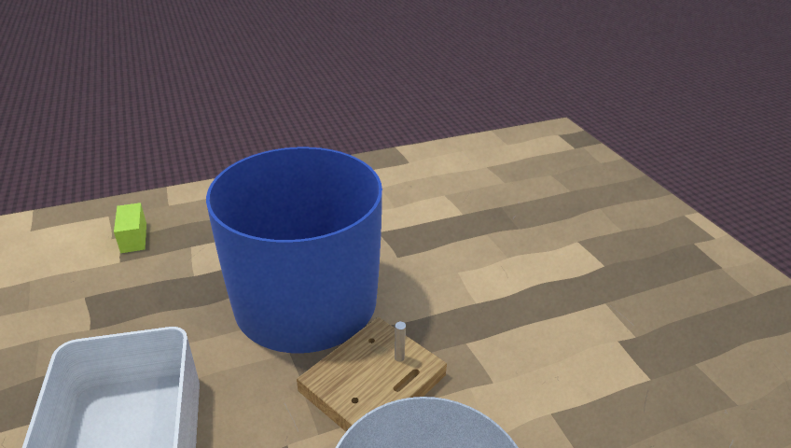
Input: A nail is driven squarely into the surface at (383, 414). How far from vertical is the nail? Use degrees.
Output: 80
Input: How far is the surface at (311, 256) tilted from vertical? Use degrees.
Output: 0
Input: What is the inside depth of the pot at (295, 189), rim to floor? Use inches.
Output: 4.0
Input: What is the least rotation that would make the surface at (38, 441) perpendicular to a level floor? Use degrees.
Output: 0
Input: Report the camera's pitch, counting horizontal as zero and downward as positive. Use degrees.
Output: 36
